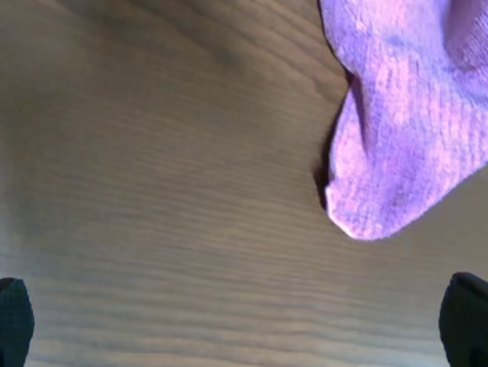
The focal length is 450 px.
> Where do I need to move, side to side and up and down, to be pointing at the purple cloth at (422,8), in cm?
Right 15.2 cm, then up 1.0 cm.
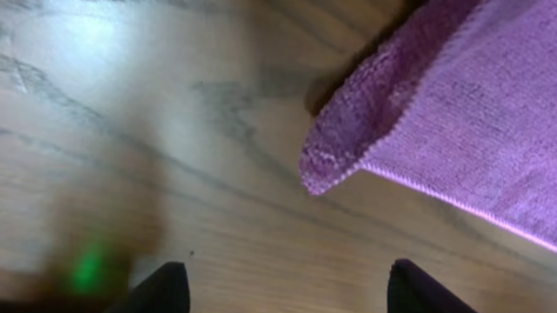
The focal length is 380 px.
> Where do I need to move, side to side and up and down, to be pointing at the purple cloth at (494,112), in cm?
Right 9.3 cm, then up 1.1 cm.
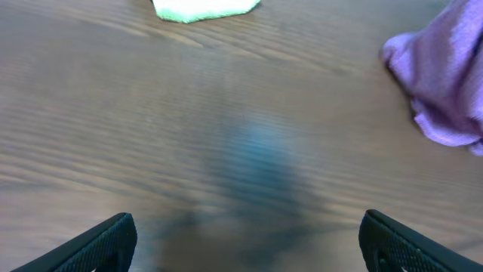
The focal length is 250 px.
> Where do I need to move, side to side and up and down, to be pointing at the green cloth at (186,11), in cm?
Left 6.8 cm, then up 7.8 cm.
